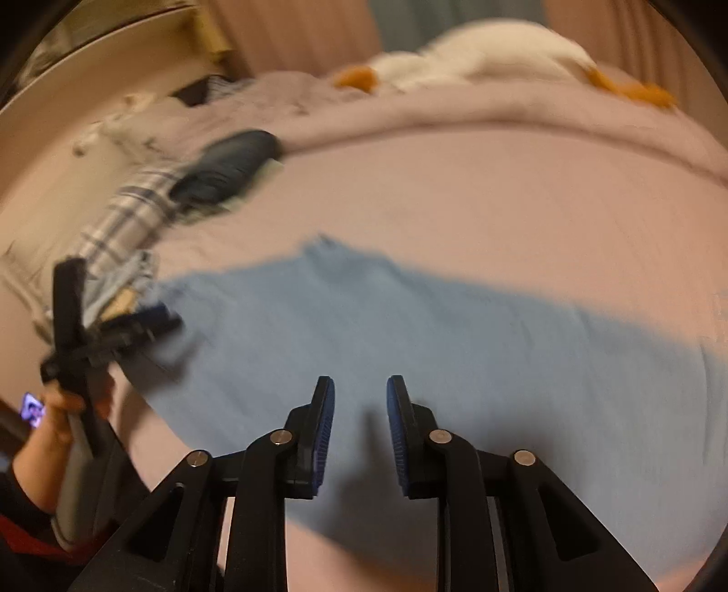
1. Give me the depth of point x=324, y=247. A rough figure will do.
Close to 31 cm.
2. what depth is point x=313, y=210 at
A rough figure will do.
38 cm or so.
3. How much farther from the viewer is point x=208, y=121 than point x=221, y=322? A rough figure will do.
Around 35 cm deeper.
